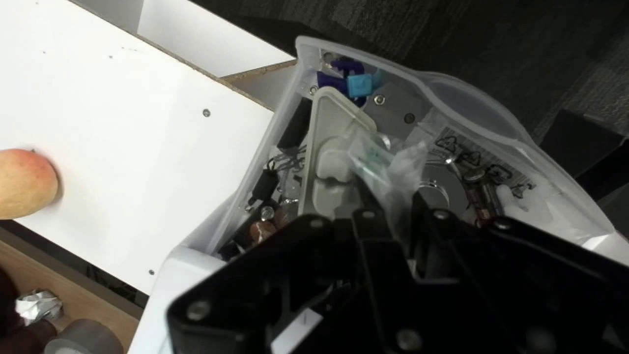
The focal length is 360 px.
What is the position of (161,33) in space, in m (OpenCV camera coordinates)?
(-0.276, -0.261, 0.645)

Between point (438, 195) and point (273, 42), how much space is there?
0.52 meters

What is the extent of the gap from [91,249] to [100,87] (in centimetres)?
20.9

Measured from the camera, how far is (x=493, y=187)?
19.1cm

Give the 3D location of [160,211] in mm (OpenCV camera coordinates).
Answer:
(-173, 36, 403)

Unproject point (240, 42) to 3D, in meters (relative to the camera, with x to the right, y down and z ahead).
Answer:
(-0.129, -0.234, 0.619)

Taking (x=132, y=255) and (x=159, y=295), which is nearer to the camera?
(x=159, y=295)

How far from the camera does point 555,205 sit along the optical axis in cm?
17.9

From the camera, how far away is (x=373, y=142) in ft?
0.59

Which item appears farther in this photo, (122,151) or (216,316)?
(122,151)

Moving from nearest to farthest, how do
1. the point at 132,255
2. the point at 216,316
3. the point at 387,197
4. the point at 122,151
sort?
the point at 216,316 → the point at 387,197 → the point at 122,151 → the point at 132,255

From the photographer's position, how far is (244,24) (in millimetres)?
639

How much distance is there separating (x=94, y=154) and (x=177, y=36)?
0.33 m

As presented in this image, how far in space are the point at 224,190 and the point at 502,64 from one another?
909 millimetres

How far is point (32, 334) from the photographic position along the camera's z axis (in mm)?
620

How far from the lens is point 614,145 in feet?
2.40

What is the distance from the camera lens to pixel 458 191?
0.644 feet

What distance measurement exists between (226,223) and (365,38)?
949 millimetres

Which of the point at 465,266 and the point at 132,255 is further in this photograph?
the point at 132,255

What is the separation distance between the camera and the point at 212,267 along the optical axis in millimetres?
193

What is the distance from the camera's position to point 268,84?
47.6cm

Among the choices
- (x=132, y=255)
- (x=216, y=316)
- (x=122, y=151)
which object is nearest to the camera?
(x=216, y=316)

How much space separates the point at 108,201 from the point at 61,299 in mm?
352
